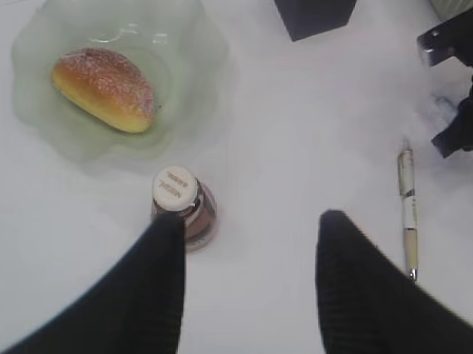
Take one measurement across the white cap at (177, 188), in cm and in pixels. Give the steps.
True size ≈ 3.1 cm
Edges: (153, 188), (197, 188)
Size in the image = 197 - 153 = 44 px
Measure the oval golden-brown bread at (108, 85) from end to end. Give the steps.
True size ≈ 10.7 cm
Edges: (63, 56), (152, 115)
Size in the image = sqrt((152 - 63)^2 + (115 - 56)^2) = 107 px
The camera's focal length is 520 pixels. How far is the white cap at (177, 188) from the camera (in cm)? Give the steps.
Depth = focal length * true size / size in the image = 520 * 3.1 / 44 = 36.6 cm
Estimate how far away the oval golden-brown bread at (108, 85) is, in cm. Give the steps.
Depth = focal length * true size / size in the image = 520 * 10.7 / 107 = 52.0 cm
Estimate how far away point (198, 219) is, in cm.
41.5
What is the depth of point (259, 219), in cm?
52.6
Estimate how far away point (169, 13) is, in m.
0.581
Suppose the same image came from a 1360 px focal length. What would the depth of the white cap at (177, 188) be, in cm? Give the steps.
Depth = focal length * true size / size in the image = 1360 * 3.1 / 44 = 95.8 cm
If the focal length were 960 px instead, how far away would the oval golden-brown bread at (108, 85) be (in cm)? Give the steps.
Depth = focal length * true size / size in the image = 960 * 10.7 / 107 = 96.0 cm
